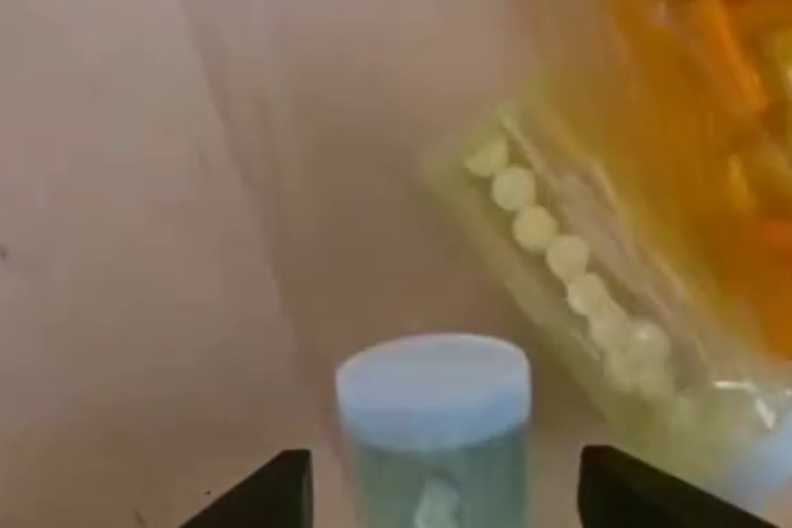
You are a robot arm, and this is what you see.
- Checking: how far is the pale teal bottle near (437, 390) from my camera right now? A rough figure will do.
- 10 centimeters
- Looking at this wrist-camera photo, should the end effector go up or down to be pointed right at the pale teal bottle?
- Up
